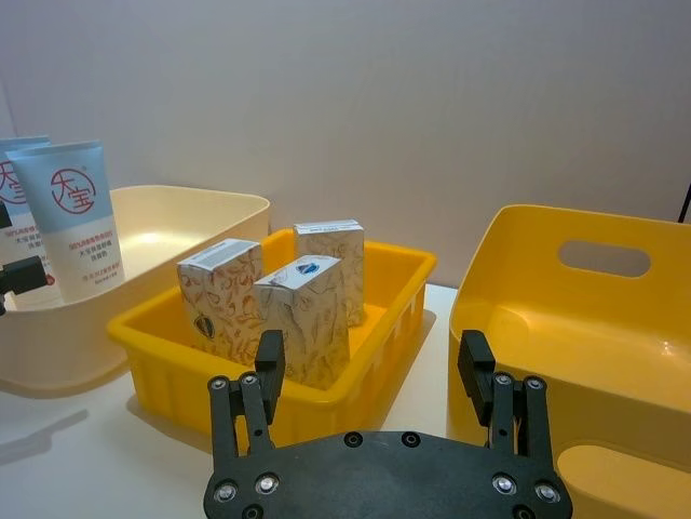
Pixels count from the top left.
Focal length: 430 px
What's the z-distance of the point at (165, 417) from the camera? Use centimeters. approx. 31 cm
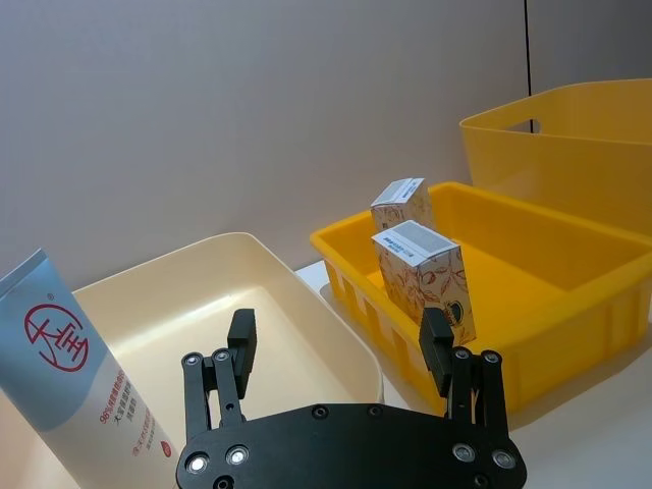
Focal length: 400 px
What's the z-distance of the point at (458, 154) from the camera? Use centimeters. approx. 56 cm
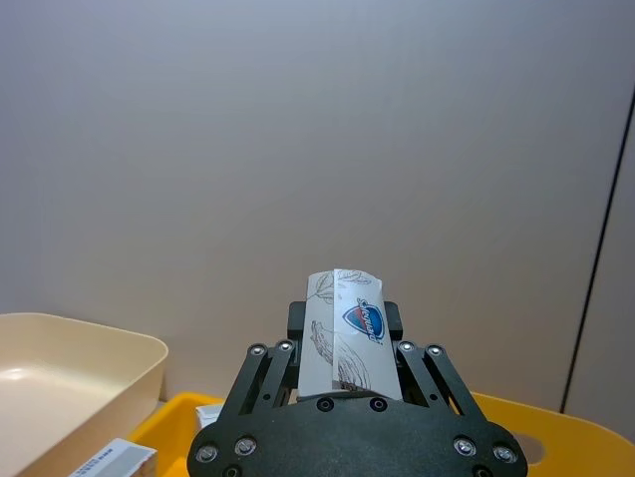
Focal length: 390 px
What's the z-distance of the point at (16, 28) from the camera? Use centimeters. approx. 50 cm
